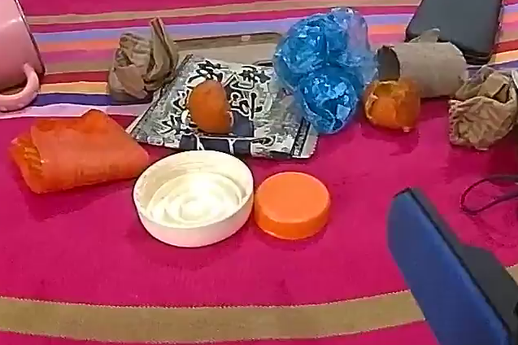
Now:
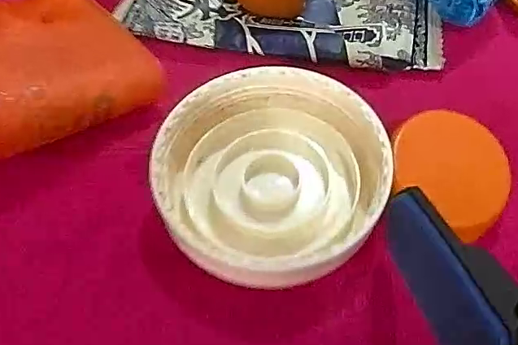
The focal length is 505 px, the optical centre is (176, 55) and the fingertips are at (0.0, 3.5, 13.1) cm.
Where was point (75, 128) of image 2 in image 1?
[100, 180]
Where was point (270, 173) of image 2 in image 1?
[195, 201]
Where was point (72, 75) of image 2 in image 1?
[99, 156]
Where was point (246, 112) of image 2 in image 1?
[186, 174]
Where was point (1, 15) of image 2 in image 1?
[59, 126]
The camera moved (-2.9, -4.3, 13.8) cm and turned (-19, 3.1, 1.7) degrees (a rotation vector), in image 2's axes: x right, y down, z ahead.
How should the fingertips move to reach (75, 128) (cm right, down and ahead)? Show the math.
In image 1: (100, 180)
Lens distortion: too large to triangulate
Depth by eye ≈ 14.8 cm
Right of the camera = (x − centre x) × depth ÷ focal length = (75 − 176) × 14.8 ÷ 505 = -3.0 cm
Down from the camera = (y − centre y) × depth ÷ focal length = (128 − 55) × 14.8 ÷ 505 = 2.1 cm
From the fingertips = (right, down, depth) − fingertips = (-3.0, 2.1, 14.8) − (0.0, 3.5, 13.1) = (-3.0, -1.4, 1.7) cm
Between the fingers? no
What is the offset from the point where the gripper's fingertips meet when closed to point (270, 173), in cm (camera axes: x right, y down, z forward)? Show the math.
In image 1: (195, 201)
Lens distortion: small
Without the rotation = (195, 201) rotated by (19, -3.1, -1.7) degrees = (169, 29)
Disparity in y = 29 − 173 = -144 px
Pixels from centre = 29 − 55 = -26 px
Depth = (focal length × move down − pixels from centre × move ahead) ÷ disparity = (505 × (-4.3) − (-26) × 13.8) ÷ (-144) = (-2171.5 − (-358.8)) ÷ (-144) = -1812.7 ÷ (-144) = 12.6 cm
Right of the camera ≈ 2.4 cm
Down from the camera ≈ 3.1 cm
From the fingertips = (right, down, depth) − fingertips = (2.4, 3.1, 12.6) − (0.0, 3.5, 13.1) = (2.4, -0.4, -0.5) cm
Between the fingers? maybe
